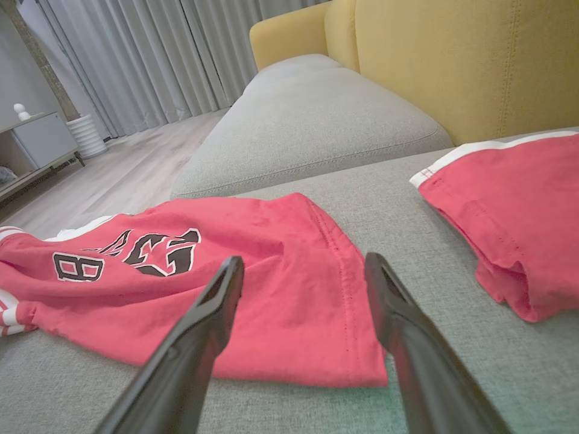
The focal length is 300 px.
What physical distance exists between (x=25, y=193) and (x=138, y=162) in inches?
39.84

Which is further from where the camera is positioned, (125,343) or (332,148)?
(332,148)

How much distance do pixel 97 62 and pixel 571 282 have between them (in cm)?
417.3

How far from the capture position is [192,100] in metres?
3.483

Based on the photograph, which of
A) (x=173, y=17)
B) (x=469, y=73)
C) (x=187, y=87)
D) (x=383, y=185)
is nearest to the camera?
(x=383, y=185)

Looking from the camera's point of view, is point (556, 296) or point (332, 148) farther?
point (332, 148)

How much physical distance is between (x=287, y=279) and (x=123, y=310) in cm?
11.7

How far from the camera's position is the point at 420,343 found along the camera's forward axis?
0.230ft

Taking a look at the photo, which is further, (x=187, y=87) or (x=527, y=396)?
(x=187, y=87)

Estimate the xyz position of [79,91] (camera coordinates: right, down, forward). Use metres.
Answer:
(-2.263, -1.356, 3.336)

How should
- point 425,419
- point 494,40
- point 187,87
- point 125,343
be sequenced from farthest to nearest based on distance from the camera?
point 187,87 → point 494,40 → point 125,343 → point 425,419

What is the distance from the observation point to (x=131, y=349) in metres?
0.177

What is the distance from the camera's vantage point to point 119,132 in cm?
363.6

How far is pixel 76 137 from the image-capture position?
9.318 feet

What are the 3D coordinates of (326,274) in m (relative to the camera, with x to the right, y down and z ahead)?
(0.023, 0.036, 0.184)

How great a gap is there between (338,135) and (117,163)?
2.498 meters

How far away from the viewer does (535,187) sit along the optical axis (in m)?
0.176

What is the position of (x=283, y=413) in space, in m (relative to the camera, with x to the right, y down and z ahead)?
(-0.003, 0.092, 0.132)

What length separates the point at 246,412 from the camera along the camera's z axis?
13.6 cm

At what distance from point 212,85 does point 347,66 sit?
2.313 meters

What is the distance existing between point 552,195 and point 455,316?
94mm

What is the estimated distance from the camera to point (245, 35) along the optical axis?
318.2cm

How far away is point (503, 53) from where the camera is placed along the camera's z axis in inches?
16.38
